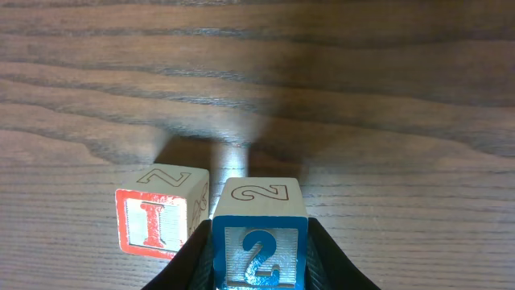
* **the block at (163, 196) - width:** 4.0 centimeters
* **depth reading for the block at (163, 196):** 10.1 centimeters
